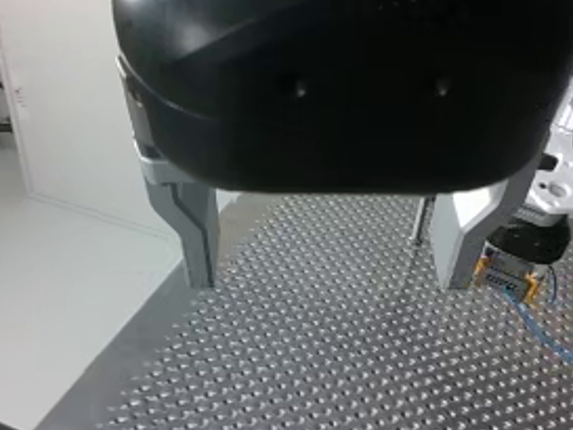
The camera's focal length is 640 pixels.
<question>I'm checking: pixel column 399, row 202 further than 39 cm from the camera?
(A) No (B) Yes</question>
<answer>B</answer>
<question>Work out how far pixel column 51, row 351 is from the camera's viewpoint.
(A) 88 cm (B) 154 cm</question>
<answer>B</answer>
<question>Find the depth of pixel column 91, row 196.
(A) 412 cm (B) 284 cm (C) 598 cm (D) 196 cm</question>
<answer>D</answer>
